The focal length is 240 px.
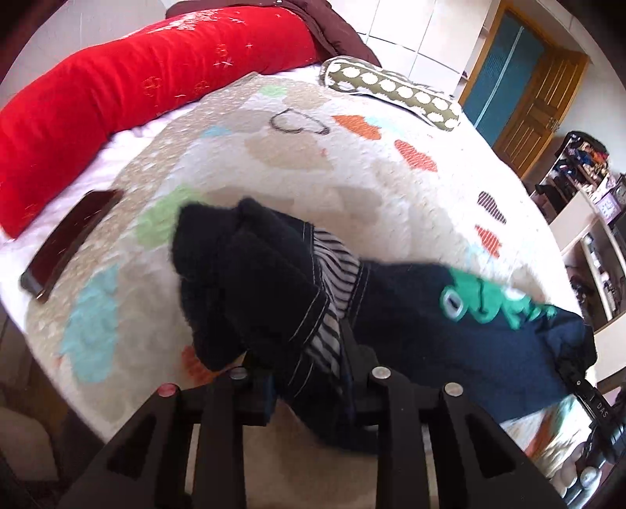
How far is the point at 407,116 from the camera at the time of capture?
0.499 m

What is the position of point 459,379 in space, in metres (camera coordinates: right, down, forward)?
(0.117, 0.092, 0.149)

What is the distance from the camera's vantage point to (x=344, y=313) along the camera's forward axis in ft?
0.513

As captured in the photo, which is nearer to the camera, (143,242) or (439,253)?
(143,242)

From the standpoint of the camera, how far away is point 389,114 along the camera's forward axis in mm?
464

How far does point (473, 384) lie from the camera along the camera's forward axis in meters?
0.149

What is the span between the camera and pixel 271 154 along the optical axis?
0.282 m

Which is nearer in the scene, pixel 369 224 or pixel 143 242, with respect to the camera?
pixel 143 242

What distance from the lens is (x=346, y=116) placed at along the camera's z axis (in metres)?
0.413

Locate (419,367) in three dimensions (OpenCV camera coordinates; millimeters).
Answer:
(78, 74, 149)

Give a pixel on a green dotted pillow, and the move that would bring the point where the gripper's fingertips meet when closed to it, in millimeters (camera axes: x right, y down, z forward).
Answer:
[391, 94], offset (214, -484, 367)

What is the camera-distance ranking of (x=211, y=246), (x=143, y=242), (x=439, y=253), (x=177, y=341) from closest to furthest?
(x=211, y=246) → (x=177, y=341) → (x=143, y=242) → (x=439, y=253)

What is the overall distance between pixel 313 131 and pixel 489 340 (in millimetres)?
371

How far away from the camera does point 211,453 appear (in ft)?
0.143

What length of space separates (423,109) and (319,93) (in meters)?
0.284

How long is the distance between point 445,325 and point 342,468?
137mm

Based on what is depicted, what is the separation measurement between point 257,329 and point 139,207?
7.97 inches

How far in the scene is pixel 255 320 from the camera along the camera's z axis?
10.9cm

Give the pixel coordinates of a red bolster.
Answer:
(117, 90)

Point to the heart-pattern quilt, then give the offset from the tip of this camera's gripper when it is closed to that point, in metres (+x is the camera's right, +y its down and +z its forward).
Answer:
(321, 172), offset (0.012, -0.145, 0.148)
